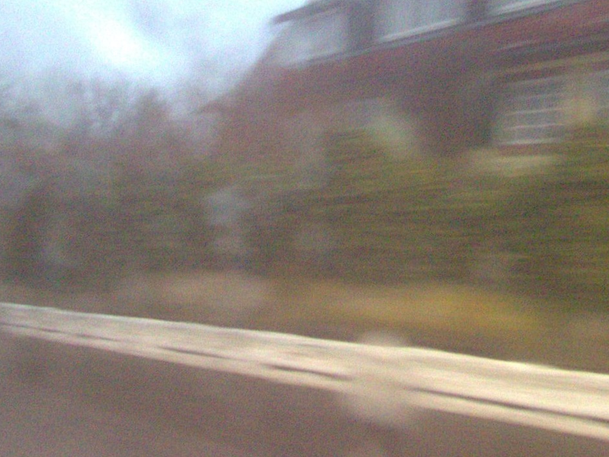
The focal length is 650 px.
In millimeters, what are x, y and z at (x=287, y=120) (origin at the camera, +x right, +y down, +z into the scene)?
(-263, -1528, 9418)

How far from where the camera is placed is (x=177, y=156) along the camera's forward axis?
986cm

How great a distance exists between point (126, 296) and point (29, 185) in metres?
3.14

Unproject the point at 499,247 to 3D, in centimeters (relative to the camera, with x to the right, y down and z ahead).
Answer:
(195, 18, 664)

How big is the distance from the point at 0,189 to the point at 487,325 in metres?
9.83

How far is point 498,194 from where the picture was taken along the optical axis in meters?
6.62

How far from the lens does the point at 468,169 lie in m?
7.00

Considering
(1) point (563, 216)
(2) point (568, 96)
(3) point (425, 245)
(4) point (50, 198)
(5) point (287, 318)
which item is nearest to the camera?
(1) point (563, 216)

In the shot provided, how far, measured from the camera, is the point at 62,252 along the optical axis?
11111mm

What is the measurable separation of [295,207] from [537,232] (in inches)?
117

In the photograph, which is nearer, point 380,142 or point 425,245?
point 425,245

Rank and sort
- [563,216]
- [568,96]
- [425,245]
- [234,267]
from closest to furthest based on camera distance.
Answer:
[563,216] < [425,245] < [234,267] < [568,96]

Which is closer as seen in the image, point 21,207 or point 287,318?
point 287,318

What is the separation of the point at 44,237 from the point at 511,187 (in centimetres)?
835

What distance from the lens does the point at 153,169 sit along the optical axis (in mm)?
9736

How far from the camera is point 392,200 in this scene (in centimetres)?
728

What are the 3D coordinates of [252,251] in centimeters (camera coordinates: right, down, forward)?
(-70, 30, 859)

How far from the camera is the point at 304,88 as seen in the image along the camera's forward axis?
32.0 feet

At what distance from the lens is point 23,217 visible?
39.2 feet

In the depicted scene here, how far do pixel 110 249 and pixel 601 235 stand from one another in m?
7.31

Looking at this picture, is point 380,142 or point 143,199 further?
point 143,199

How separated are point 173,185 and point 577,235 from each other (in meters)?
5.56

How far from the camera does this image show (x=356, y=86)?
10.7 m
